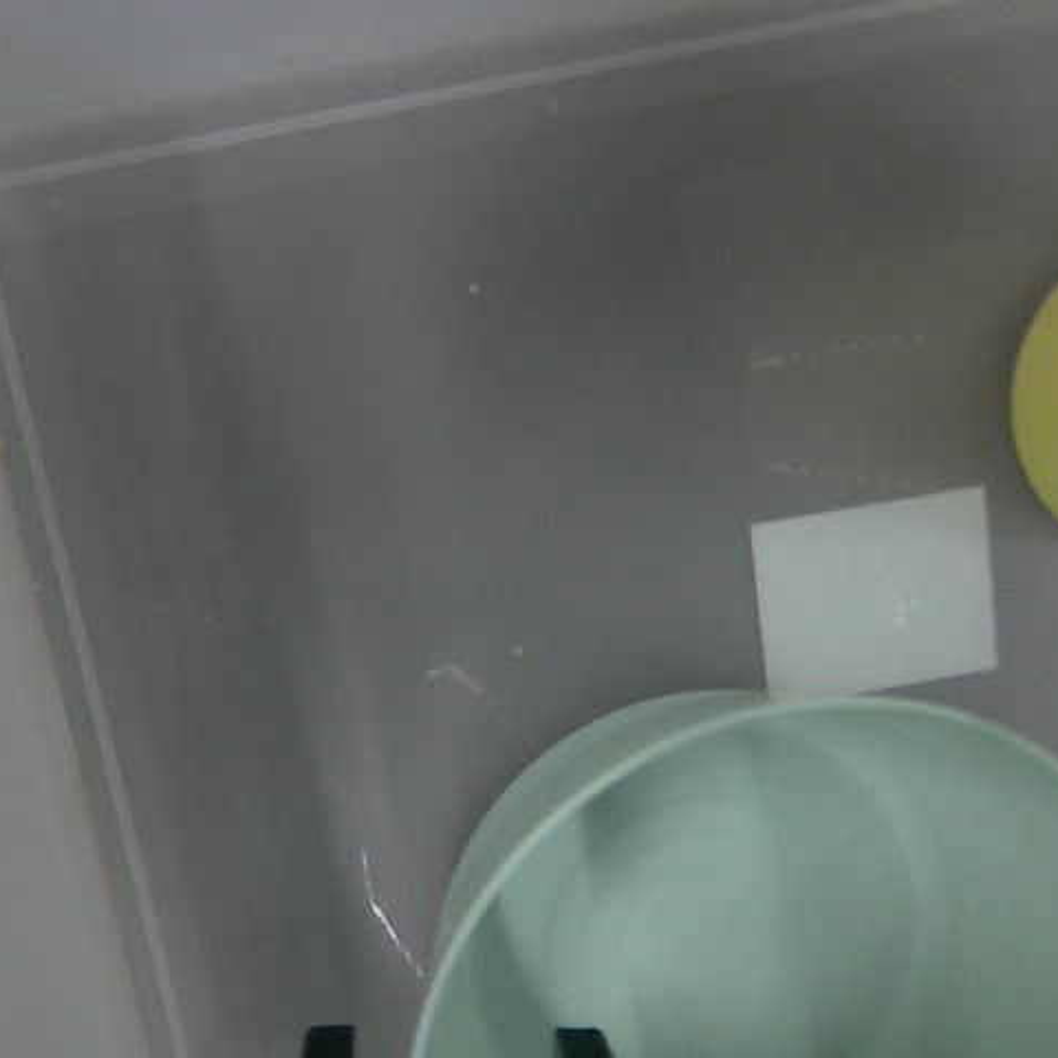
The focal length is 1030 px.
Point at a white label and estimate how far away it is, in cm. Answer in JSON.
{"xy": [871, 583], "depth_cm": 19.0}
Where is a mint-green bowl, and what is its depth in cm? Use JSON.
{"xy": [757, 884], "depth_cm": 19.3}
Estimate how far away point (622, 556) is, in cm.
18.5
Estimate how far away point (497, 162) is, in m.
0.175
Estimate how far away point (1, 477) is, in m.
0.174
